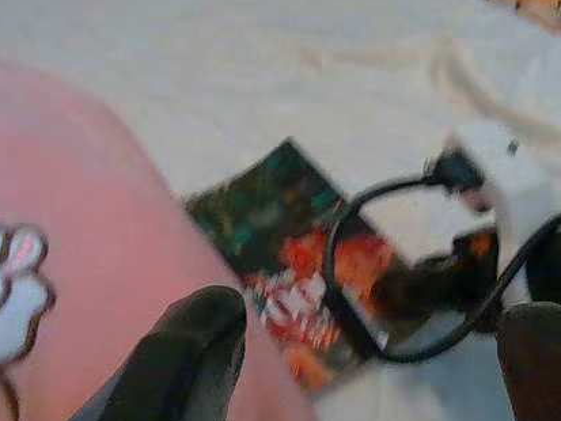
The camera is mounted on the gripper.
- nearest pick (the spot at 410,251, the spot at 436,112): spot at 410,251
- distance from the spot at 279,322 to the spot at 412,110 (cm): 31.5
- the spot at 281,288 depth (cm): 38.8
